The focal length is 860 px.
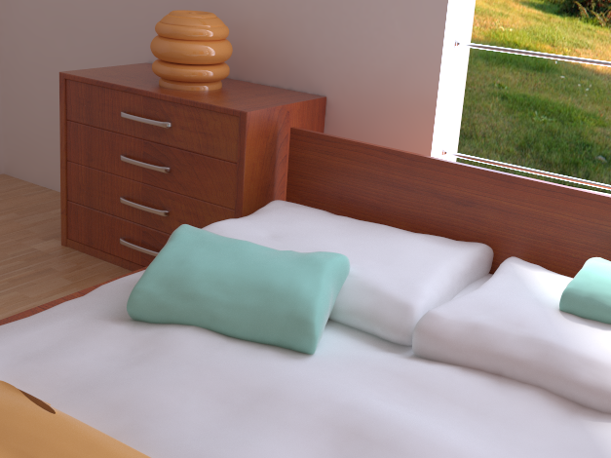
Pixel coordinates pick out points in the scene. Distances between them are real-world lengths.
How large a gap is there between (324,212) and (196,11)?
871 millimetres

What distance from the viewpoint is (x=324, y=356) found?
1.75 m

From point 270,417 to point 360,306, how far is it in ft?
1.50

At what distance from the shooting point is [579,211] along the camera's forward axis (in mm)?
2130

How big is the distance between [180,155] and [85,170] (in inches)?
17.9

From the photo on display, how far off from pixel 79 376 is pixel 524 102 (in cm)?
337

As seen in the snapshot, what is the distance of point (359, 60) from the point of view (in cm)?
268

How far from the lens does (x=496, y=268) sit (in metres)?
2.29

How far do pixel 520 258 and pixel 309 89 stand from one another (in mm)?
948

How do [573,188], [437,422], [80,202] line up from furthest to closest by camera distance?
[80,202]
[573,188]
[437,422]

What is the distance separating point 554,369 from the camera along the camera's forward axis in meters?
1.65

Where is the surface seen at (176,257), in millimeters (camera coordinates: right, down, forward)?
(-277, 61, 1865)

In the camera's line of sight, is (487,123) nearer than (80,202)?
No

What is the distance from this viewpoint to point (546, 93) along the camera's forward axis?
4.39 m

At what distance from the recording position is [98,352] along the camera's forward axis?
5.54ft

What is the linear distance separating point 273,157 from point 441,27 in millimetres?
628

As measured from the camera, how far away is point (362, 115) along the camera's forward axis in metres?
2.72

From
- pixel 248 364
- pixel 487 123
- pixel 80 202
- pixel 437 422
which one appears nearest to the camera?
pixel 437 422

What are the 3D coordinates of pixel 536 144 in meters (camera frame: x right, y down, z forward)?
(1.20, -0.44, 4.48)

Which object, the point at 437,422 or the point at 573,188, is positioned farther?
the point at 573,188

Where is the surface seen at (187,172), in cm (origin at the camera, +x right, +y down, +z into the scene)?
(-36, -17, 265)

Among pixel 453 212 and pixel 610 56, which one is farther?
pixel 610 56

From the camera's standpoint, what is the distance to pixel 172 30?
265 centimetres
